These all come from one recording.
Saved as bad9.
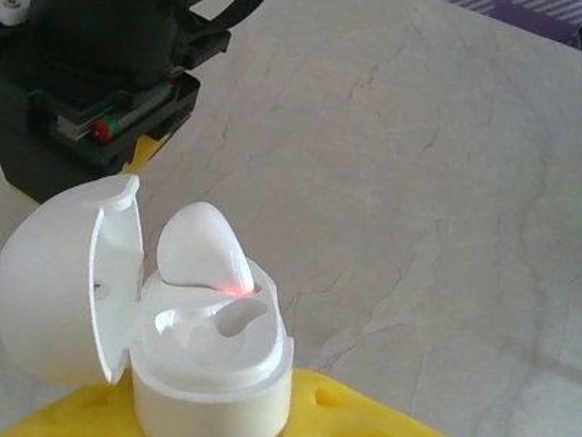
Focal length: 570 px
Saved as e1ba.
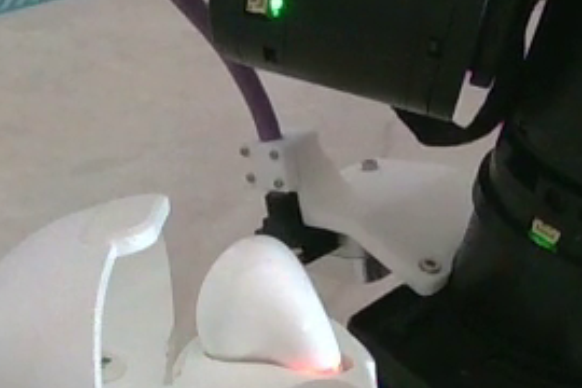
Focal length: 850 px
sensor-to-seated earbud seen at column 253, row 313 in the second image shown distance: 8.4 centimetres
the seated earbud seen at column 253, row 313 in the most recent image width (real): 1.2 centimetres
